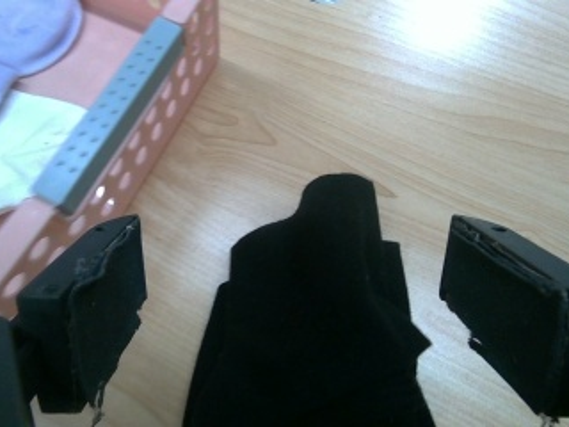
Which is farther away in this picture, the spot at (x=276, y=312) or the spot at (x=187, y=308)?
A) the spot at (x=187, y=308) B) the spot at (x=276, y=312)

A

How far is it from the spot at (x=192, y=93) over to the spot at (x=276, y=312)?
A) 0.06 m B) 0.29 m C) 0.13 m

C

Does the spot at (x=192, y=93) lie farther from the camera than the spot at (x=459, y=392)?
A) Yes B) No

A

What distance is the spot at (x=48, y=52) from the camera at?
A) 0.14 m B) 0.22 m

B

